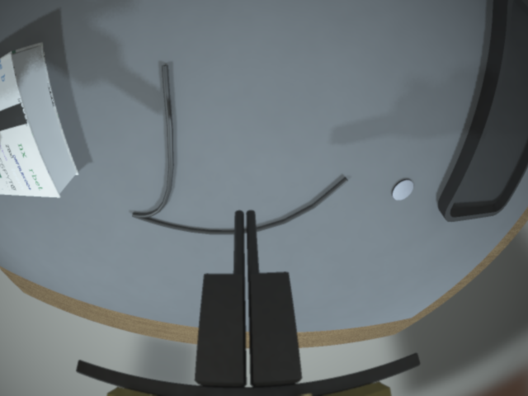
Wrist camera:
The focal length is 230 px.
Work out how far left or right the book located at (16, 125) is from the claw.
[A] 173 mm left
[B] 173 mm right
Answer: [A] 173 mm left
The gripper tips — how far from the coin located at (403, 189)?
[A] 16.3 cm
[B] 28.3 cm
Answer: [A] 16.3 cm
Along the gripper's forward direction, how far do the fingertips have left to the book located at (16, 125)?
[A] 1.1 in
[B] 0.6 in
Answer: [A] 1.1 in
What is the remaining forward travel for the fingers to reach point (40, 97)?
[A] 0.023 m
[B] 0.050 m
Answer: [B] 0.050 m
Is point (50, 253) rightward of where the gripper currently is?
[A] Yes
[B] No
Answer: [B] No
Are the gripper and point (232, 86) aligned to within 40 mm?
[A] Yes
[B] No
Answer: [B] No
